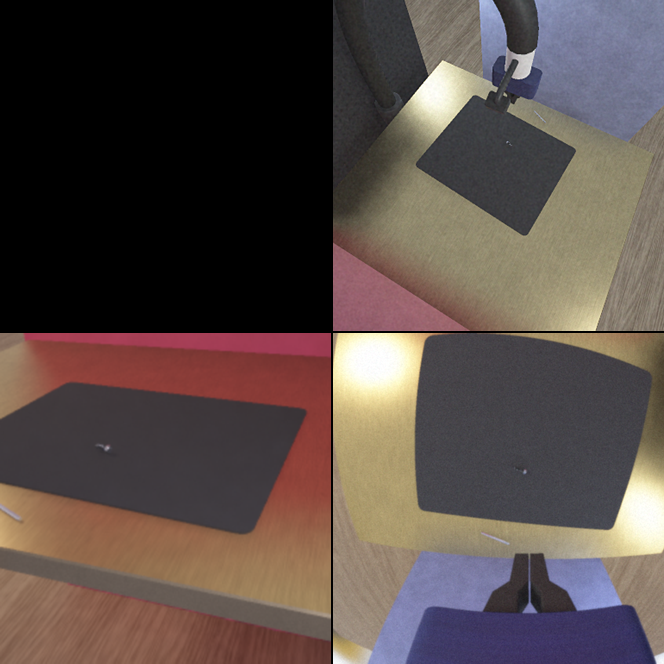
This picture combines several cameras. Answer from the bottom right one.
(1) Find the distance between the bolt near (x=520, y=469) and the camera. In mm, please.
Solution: 336 millimetres.
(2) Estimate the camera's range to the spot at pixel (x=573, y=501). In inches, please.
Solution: 14 inches.
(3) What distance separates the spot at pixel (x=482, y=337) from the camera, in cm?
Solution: 25 centimetres.
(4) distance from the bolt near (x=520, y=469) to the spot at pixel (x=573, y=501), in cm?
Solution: 12 centimetres.
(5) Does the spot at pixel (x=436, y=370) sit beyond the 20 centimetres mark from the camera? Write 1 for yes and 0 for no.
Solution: 1
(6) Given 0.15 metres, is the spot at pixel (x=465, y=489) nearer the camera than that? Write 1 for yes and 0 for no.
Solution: 0
